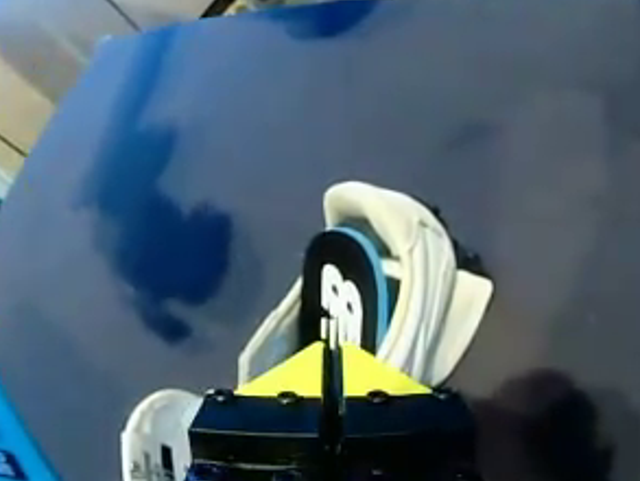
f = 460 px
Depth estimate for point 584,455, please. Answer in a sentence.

From the look of it, point 584,455 is 21.7 cm from the camera.

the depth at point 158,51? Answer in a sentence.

Point 158,51 lies at roughly 68.8 cm from the camera.

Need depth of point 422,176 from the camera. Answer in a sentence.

Point 422,176 appears at a camera distance of 35.0 cm.

